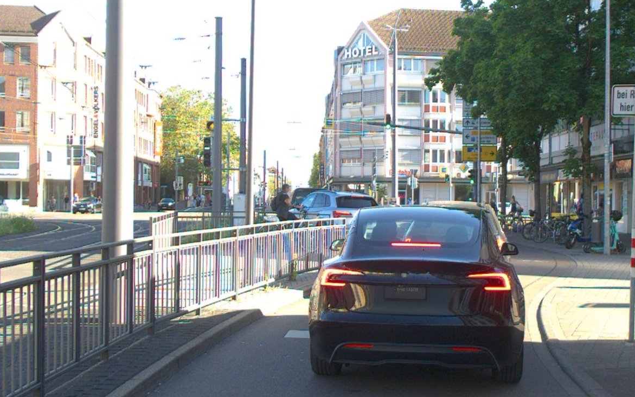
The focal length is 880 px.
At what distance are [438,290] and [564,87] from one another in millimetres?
22300

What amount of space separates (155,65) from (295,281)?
1731 centimetres

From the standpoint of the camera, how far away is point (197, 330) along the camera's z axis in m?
9.36

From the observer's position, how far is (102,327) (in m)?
7.26

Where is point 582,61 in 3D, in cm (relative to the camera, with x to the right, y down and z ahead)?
(845, -419, 2757)

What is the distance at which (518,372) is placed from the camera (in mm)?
7290

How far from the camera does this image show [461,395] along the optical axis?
686cm

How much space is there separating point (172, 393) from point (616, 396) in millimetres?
3470

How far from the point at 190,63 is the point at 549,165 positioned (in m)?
21.3

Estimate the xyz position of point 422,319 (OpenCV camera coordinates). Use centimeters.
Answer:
(81, 89, 676)

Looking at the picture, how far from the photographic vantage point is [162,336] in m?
8.86

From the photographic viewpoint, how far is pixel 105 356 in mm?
7415

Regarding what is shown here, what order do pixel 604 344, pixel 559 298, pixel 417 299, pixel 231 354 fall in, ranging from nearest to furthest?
pixel 417 299 → pixel 231 354 → pixel 604 344 → pixel 559 298

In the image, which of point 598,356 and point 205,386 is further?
point 598,356

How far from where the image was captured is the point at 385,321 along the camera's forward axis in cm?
680

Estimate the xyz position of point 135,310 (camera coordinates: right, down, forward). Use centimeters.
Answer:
(-170, 100, 826)

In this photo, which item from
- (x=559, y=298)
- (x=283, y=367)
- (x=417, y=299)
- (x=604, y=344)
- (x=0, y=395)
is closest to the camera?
(x=0, y=395)

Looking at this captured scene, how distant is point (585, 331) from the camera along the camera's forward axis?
10007 millimetres

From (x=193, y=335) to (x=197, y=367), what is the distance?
3.30 feet

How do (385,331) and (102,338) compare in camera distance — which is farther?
(102,338)

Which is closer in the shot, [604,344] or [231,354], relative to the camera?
[231,354]

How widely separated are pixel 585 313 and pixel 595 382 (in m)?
4.43

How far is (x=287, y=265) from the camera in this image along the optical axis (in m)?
14.0
